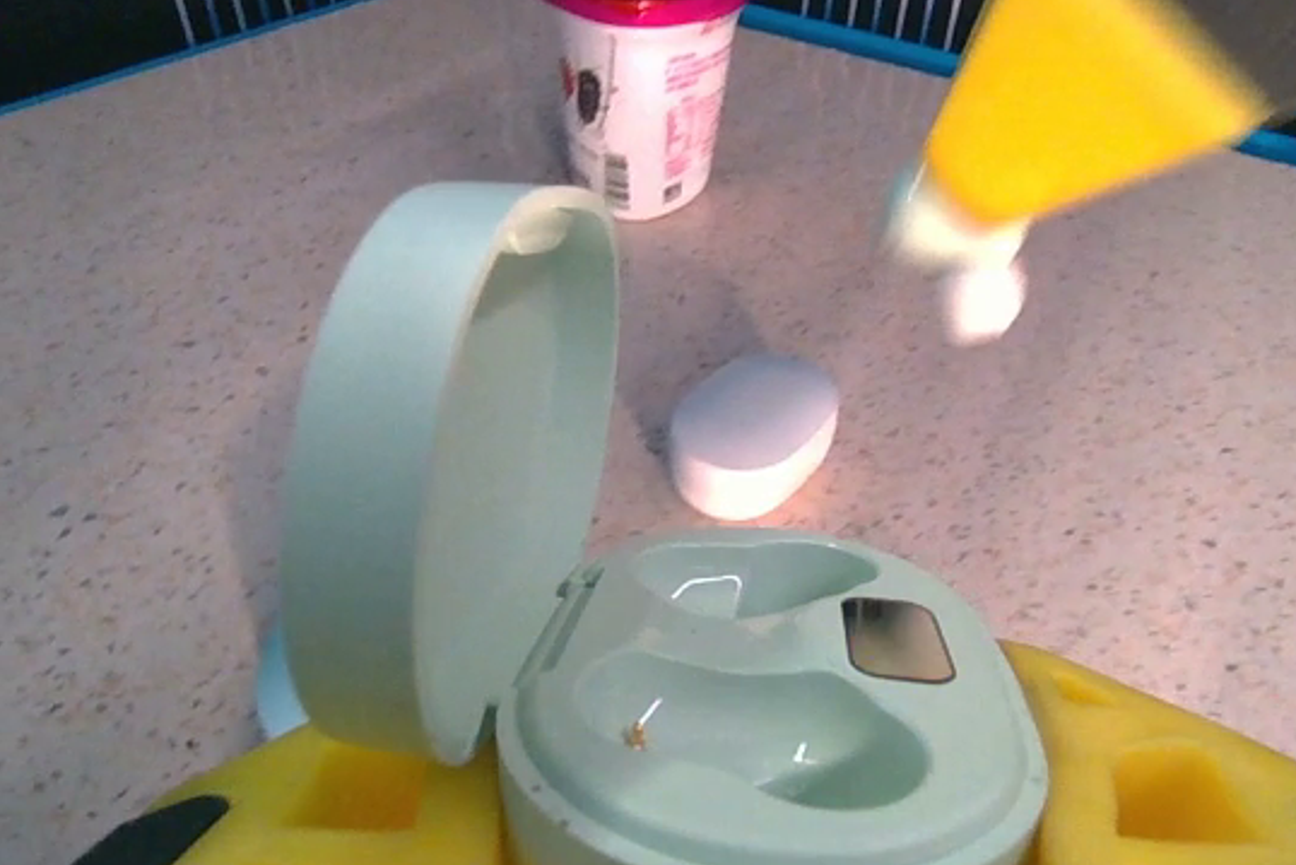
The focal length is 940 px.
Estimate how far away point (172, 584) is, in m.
0.241
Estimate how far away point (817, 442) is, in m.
0.280
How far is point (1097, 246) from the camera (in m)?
0.432
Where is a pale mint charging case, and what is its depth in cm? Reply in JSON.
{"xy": [740, 781], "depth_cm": 5.6}
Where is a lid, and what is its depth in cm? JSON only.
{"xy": [425, 475], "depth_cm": 4.8}
